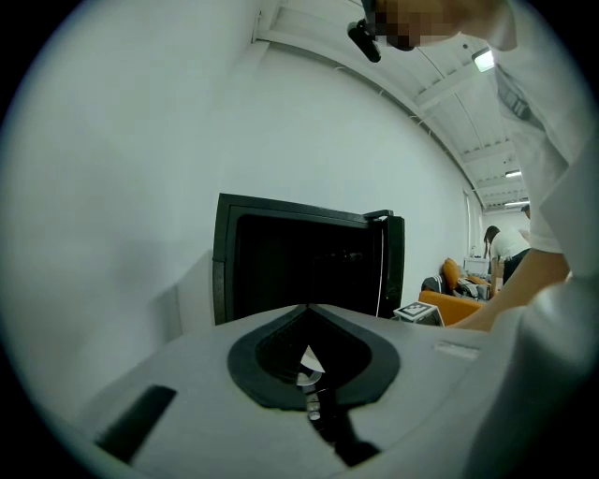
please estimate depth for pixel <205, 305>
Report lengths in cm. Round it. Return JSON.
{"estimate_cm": 51}

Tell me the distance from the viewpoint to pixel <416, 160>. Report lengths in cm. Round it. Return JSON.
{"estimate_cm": 113}

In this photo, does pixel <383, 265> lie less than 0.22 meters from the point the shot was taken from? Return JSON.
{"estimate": false}

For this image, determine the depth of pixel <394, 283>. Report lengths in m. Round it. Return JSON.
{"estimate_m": 0.29}

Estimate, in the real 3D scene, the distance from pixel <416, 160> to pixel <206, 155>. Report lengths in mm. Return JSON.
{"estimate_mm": 1808}

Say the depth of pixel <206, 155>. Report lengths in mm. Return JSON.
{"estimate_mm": 527}

